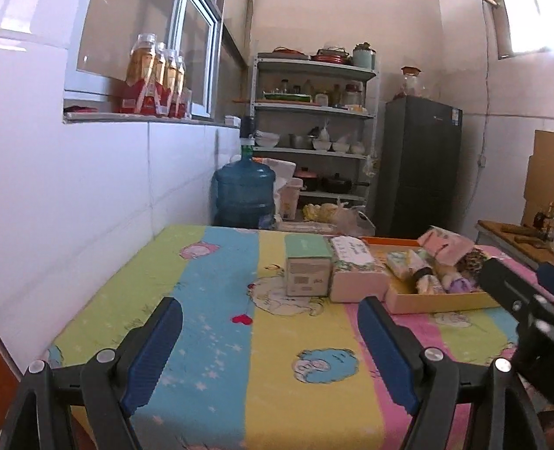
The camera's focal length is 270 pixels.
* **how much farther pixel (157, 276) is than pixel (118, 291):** 6 cm.
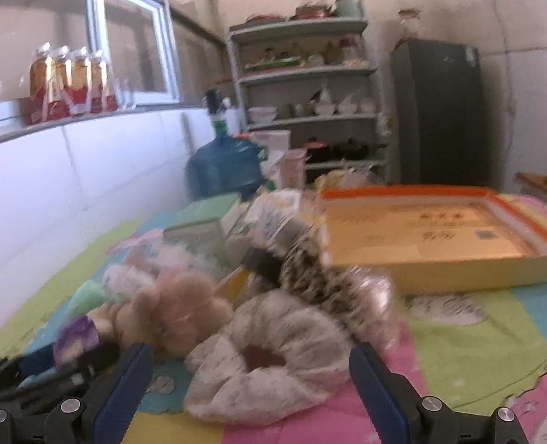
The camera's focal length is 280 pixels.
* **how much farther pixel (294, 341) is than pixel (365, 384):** 6 cm.
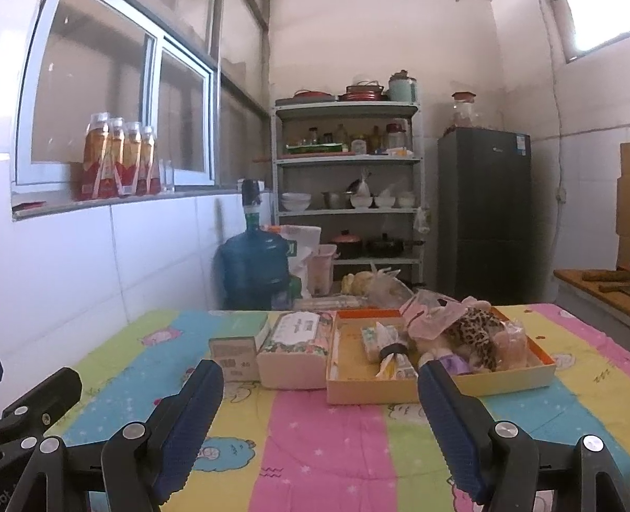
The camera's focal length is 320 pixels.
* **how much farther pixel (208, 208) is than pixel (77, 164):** 58 cm.
